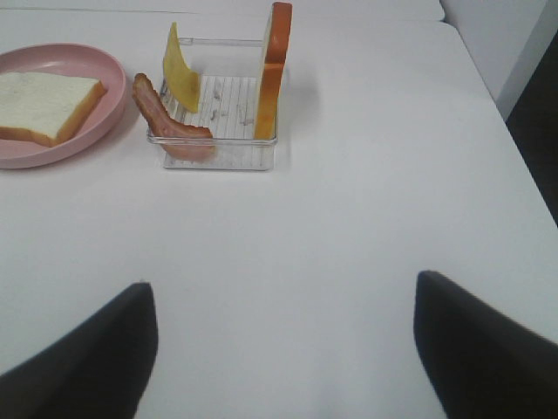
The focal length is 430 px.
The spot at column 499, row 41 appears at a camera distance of fifty-five centimetres.
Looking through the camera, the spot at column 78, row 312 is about thirty-six centimetres away.
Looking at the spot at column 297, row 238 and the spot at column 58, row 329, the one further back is the spot at column 297, row 238.
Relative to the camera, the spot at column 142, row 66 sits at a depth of fifty-nine centimetres.
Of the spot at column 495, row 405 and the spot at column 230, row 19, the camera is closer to the spot at column 495, row 405.
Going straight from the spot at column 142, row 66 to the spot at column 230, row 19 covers sixteen centimetres.
